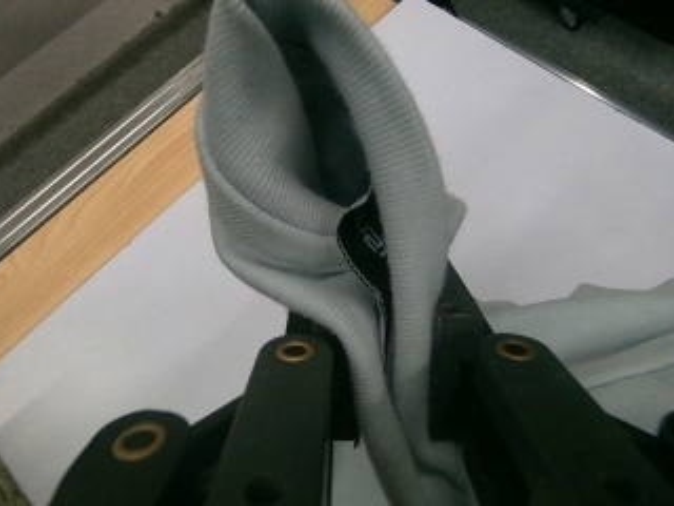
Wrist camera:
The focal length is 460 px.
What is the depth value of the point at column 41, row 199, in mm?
The estimated depth of the point at column 41, row 199 from the camera is 1111 millimeters.
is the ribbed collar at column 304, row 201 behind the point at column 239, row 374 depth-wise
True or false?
false
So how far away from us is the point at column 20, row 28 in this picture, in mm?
In this image, the depth of the point at column 20, row 28 is roughly 1323 millimeters.
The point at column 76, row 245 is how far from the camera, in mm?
Along the camera's viewing axis, the point at column 76, row 245 is 431 millimeters out.
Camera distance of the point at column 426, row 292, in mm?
The camera's distance to the point at column 426, row 292 comes out to 76 millimeters.
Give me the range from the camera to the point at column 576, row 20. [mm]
Looking through the camera, the point at column 576, row 20 is about 1266 millimeters away.
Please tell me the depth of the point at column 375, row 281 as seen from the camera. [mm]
The point at column 375, row 281 appears at a camera distance of 82 millimeters.
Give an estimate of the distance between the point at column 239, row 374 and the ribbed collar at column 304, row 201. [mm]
The vector from the point at column 239, row 374 to the ribbed collar at column 304, row 201 has a length of 307 millimeters.
